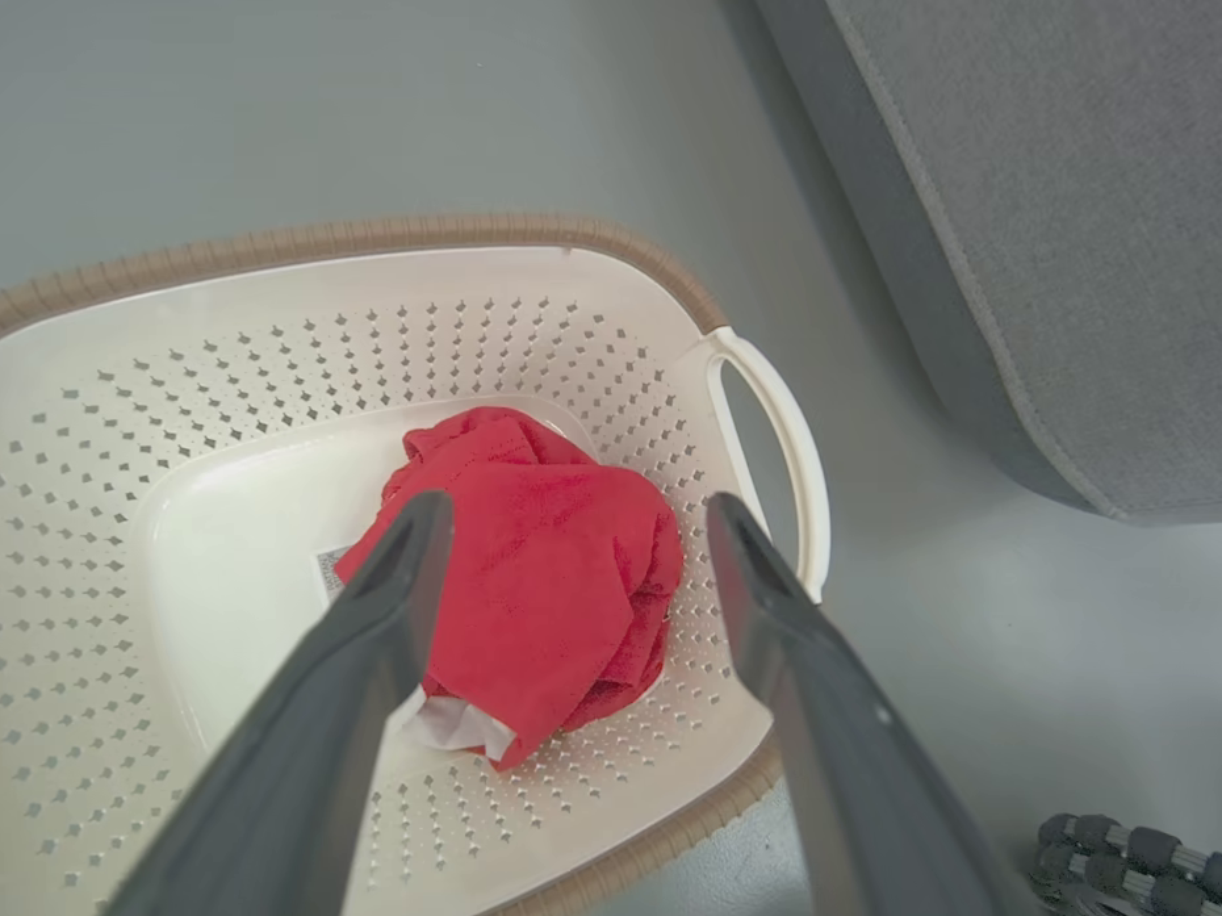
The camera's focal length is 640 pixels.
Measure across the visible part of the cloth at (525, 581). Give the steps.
True size ≈ 17.6 cm
Edges: (439, 422), (600, 719)
Size in the image = √((600 − 439)² + (719 − 422)²) = 338 px
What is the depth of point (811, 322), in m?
0.444
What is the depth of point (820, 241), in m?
0.452
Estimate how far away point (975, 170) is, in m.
0.320
